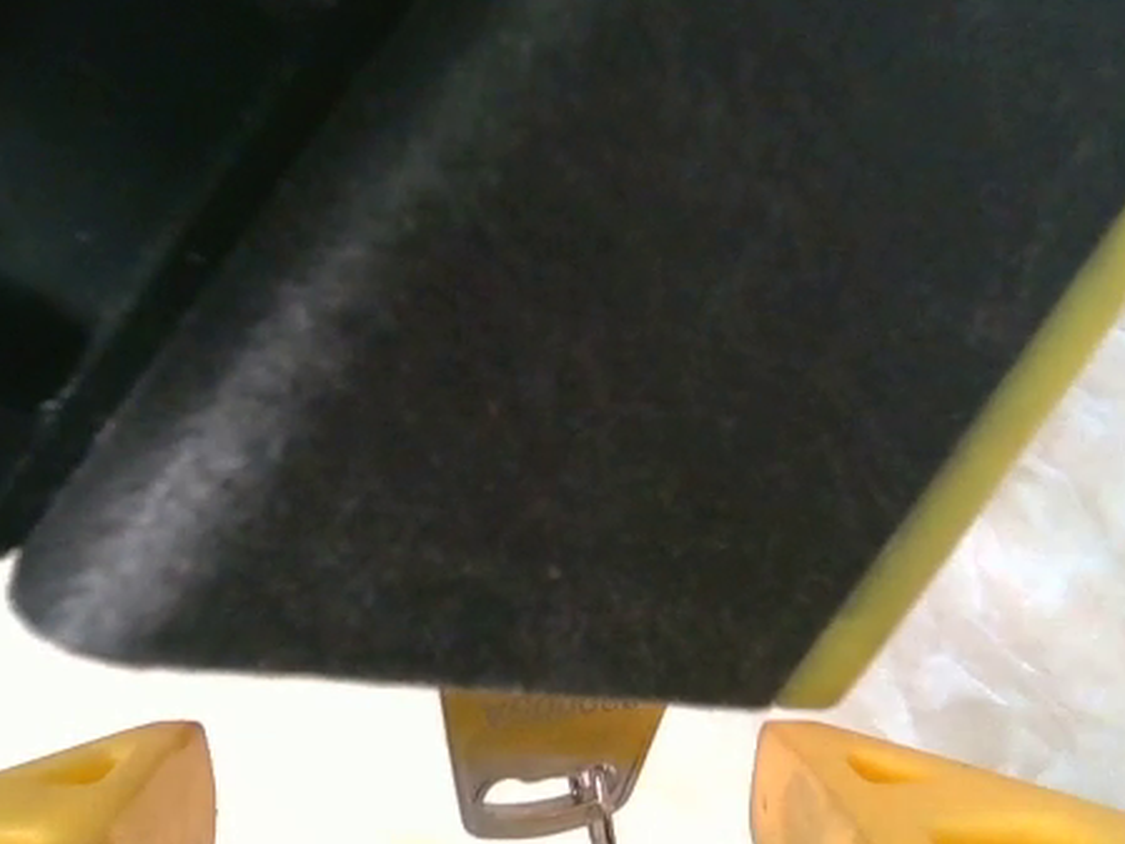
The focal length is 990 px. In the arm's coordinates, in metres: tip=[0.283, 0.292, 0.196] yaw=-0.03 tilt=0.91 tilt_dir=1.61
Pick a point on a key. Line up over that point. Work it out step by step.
Key: pixel (590, 745)
Where the gripper would land: (483, 770)
Gap right in the image ~ 0.010 m
Gap up in the image ~ 0.001 m
Image right, in the arm's axes = (cos(yaw), sin(yaw)) = (cos(-0.03), sin(-0.03)) = (1.000, -0.030)
Image up, in the arm's axes = (-sin(yaw), cos(yaw)) = (0.030, 1.000)
Move = gap right * image right + gap up * image up = 0.010 * (1.000, -0.030) + 0.001 * (0.030, 1.000) = (0.010, 0.001) m
Goal = tip + move = (0.283, 0.292) + (0.010, 0.001) = (0.293, 0.293) m
Length of the move = sqrt(0.010**2 + 0.001**2) = 0.010 m
Lined up before moving (within 0.02 m)? 0.010 < 0.02, so yes
